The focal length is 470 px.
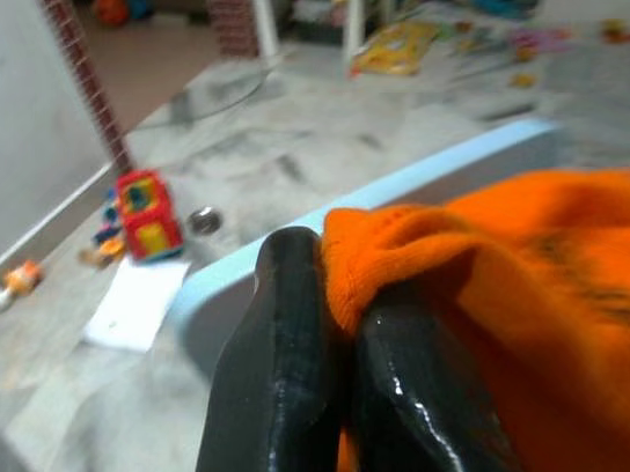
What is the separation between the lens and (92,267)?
3.767 ft

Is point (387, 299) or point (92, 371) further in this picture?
point (92, 371)

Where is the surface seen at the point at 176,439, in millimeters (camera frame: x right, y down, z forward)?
(-253, 371, 859)

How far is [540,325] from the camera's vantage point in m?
0.080

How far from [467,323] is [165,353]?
98.0cm

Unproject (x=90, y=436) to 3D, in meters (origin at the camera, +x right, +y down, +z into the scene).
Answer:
(-0.417, 0.373, 0.867)

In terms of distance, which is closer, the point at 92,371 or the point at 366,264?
the point at 366,264

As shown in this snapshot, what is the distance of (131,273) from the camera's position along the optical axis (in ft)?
3.664

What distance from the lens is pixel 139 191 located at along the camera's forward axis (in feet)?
3.822

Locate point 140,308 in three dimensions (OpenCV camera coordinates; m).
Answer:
(-0.391, 0.162, 1.043)

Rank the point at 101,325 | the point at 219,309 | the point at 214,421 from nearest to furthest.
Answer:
the point at 214,421 → the point at 219,309 → the point at 101,325

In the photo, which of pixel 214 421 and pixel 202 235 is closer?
pixel 214 421

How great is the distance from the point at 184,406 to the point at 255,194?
0.591 metres

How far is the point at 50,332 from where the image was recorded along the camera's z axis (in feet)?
3.358

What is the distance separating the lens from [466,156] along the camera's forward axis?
366 mm

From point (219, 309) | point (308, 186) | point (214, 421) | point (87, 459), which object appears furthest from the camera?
point (308, 186)

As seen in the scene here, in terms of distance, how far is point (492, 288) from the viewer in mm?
78

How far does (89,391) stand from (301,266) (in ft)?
3.310

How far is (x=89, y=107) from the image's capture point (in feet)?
3.907

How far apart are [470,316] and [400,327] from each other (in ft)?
0.080

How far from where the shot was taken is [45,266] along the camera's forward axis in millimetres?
1161

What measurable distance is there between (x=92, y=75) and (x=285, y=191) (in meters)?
0.581

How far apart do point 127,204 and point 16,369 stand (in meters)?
0.425
